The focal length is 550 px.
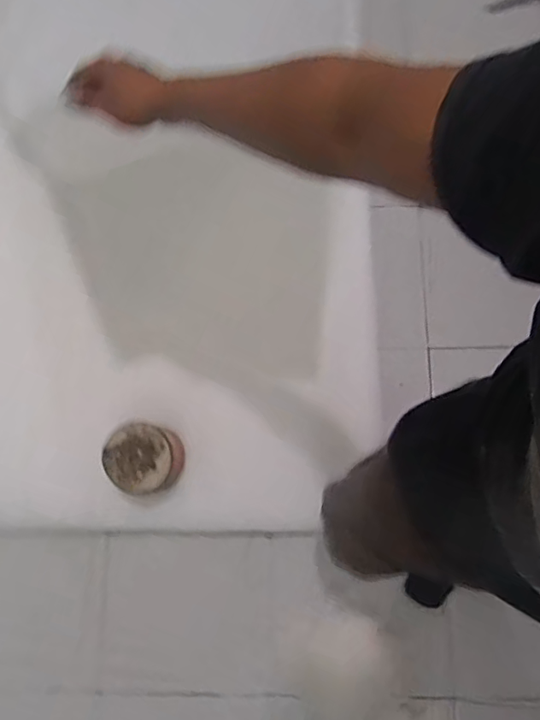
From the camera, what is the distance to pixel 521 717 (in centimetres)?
117.9

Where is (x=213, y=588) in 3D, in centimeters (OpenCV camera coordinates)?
(-13.7, 55.1, 132.0)

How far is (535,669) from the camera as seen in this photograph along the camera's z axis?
1.192m

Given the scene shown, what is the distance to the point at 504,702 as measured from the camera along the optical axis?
1.189 metres

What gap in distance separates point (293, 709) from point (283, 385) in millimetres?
725

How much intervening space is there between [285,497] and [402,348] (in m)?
0.470

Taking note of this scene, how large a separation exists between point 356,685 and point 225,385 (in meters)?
0.735

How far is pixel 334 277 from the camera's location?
132.7cm

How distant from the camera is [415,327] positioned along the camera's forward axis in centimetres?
137.8

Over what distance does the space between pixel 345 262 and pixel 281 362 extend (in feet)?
0.938

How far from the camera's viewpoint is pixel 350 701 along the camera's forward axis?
1.219m

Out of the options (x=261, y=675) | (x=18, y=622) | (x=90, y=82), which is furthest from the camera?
(x=18, y=622)

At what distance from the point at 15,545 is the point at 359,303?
1075mm

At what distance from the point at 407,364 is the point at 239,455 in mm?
474

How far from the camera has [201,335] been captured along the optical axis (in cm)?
132.2

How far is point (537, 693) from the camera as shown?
1183 mm

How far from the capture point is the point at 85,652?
133.3 centimetres

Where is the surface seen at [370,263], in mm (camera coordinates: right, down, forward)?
(244, -233, 1329)

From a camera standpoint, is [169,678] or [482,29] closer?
[169,678]

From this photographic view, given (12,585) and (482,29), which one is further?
(482,29)

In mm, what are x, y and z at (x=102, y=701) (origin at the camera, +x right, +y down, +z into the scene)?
(-385, 786, 1262)

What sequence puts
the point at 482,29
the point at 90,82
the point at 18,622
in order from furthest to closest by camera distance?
the point at 482,29, the point at 18,622, the point at 90,82

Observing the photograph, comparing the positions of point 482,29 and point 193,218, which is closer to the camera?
point 193,218
